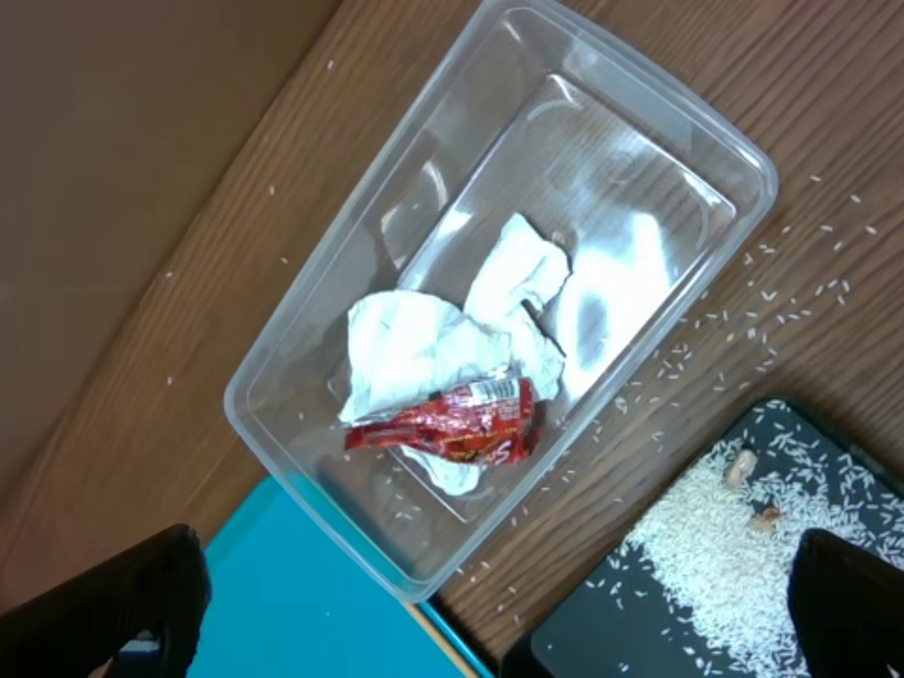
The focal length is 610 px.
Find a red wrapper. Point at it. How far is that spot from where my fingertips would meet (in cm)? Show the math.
Where the fingertips would meet: at (494, 560), depth: about 9.5 cm
Red wrapper: at (469, 424), depth: about 41.4 cm
Forward = object depth - fingertip depth = 41.4 - 9.5 = 31.9 cm
Right of the fingertips: about -1.7 cm
Down from the fingertips: about 2.5 cm
Straight-line distance = sqrt(forward^2 + right^2 + down^2) = sqrt(31.9^2 + (-1.7)^2 + 2.5^2) = 32.0 cm
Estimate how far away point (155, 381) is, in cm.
54.8
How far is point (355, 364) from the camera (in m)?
0.443
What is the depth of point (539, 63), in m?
0.399
